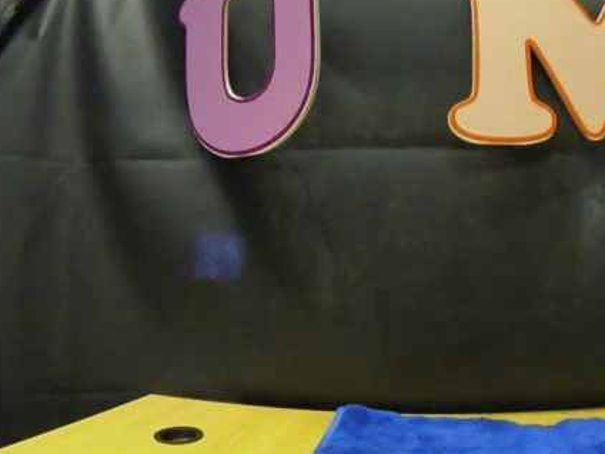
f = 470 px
camera range to pixel (521, 207)	43.1 centimetres
real distance pixel (304, 443) to pixel (360, 270)	21.8 centimetres
depth to pixel (313, 383)	52.6 centimetres
est. distance pixel (313, 383) to pixel (120, 120)	48.5 centimetres
pixel (431, 256) or pixel (120, 120) farther away	Pixel (120, 120)
